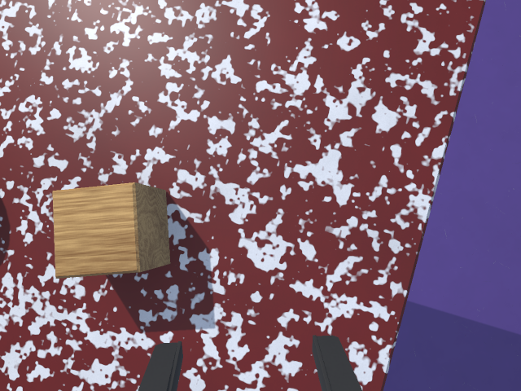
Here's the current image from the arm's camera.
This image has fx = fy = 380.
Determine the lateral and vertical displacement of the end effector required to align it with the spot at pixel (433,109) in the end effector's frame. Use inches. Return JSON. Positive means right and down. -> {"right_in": 4.6, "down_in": -2.2}
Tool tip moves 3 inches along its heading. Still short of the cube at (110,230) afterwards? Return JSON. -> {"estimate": true}
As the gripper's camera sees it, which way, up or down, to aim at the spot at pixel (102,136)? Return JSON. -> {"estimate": "up"}
